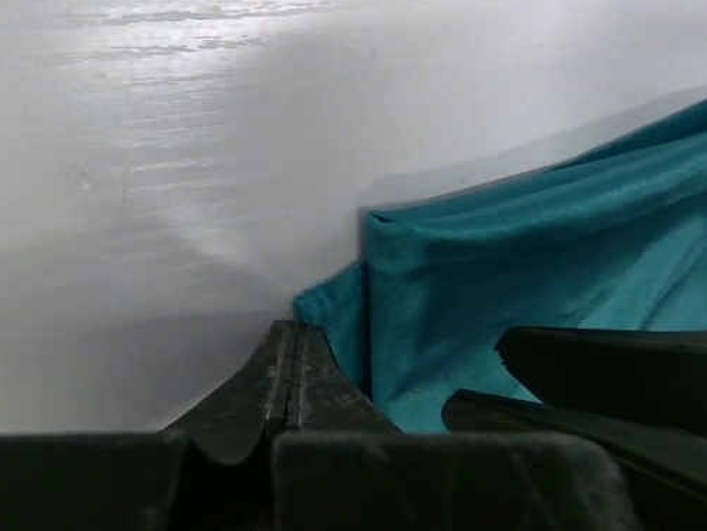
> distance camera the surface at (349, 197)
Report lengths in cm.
15.2 cm
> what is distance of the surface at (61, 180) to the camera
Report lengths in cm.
10.9 cm
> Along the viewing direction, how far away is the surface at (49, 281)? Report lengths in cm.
11.3 cm
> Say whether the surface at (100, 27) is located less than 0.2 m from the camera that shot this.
Yes
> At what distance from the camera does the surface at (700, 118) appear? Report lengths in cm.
23.0 cm
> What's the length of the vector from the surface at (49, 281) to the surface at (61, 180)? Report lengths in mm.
22 mm
